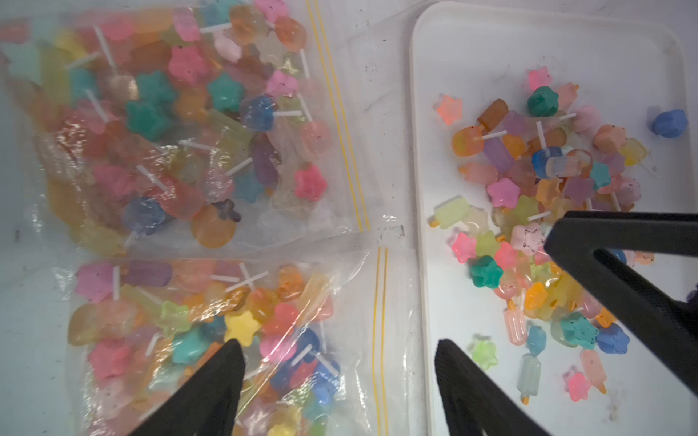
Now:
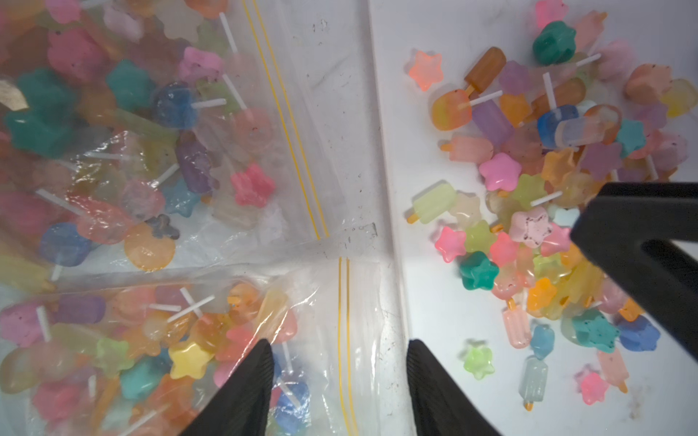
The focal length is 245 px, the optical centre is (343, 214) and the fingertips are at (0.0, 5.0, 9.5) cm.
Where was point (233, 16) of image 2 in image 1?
[309, 52]
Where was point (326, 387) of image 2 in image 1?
[358, 363]
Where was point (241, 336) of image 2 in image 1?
[288, 311]
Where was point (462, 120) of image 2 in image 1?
[475, 149]
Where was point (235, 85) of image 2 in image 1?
[305, 102]
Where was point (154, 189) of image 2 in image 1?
[230, 177]
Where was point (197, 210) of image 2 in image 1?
[259, 199]
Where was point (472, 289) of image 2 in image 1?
[481, 286]
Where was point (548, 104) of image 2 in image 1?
[540, 144]
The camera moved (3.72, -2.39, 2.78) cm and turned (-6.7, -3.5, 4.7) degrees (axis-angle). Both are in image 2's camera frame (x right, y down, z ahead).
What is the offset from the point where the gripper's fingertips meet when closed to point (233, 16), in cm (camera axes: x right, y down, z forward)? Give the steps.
Match in image 1: (309, 52)
Lens distortion: small
With the camera's turn undone = (309, 52) rotated by (6.7, 3.5, -4.7) degrees = (306, 12)
Disparity in x = 306 - 233 = 73 px
Pixels from centre = 306 - 343 = -37 px
Depth = (focal length × move right - pixels from centre × move ahead) / disparity = (245 × 3.72 - (-37) × 2.78) / 73 = (911.4 - (-102.86)) / 73 = 1014.26 / 73 = 13.9 cm
Right of the camera ≈ -6.2 cm
Down from the camera ≈ -10.6 cm
Offset = (right, down, depth) - fingertips = (-6.2, -10.6, 13.9) - (0.0, 5.0, 9.5) = (-6.2, -15.6, 4.4) cm
Between the fingers? no
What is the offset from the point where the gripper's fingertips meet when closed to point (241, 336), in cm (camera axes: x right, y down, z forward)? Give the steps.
Match in image 1: (288, 311)
Lens distortion: small
With the camera's turn undone = (288, 311) rotated by (6.7, 3.5, -4.7) degrees = (312, 282)
Disparity in x = 312 - 241 = 71 px
Pixels from centre = 312 - 343 = -31 px
Depth = (focal length × move right - pixels from centre × move ahead) / disparity = (245 × 3.72 - (-31) × 2.78) / 71 = (911.4 - (-86.18)) / 71 = 997.58 / 71 = 14.1 cm
Right of the camera ≈ -5.8 cm
Down from the camera ≈ 6.5 cm
Offset = (right, down, depth) - fingertips = (-5.8, 6.5, 14.1) - (0.0, 5.0, 9.5) = (-5.8, 1.5, 4.6) cm
Between the fingers? no
